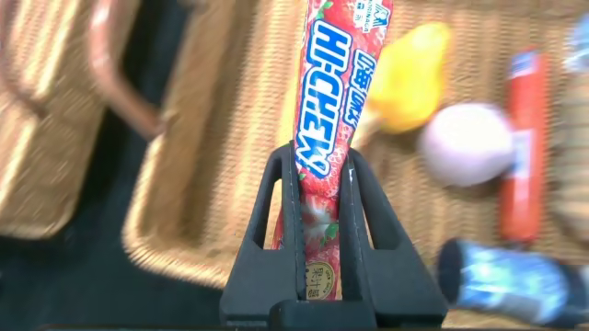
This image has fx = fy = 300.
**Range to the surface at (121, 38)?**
About 29.2 centimetres

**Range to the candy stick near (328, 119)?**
About 11.2 centimetres

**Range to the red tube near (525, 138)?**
About 24.0 centimetres

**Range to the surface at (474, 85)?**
About 27.7 centimetres

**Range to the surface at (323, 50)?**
About 10.8 centimetres

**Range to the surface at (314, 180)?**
About 11.8 centimetres

